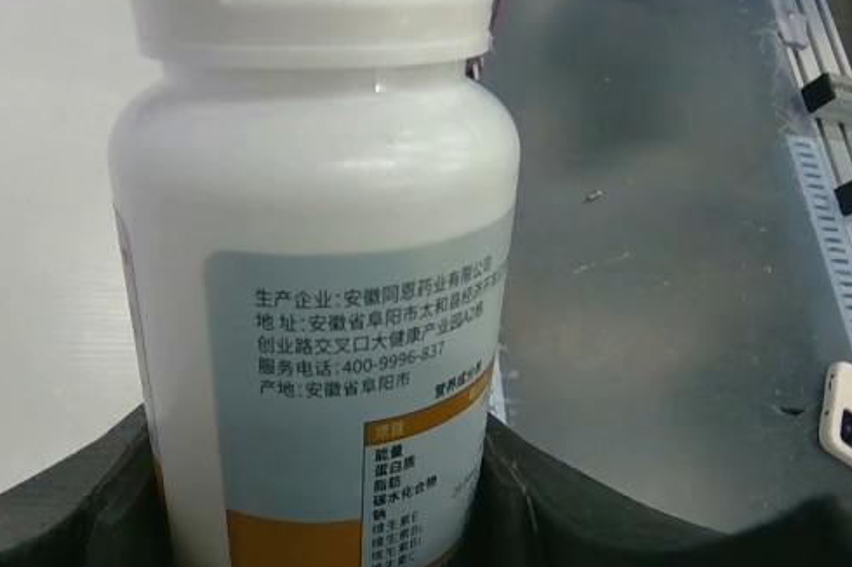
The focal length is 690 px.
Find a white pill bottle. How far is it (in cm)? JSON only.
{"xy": [313, 171], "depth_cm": 6.5}
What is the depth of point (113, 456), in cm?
10.1
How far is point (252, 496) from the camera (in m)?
0.08
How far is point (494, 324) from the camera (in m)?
0.09
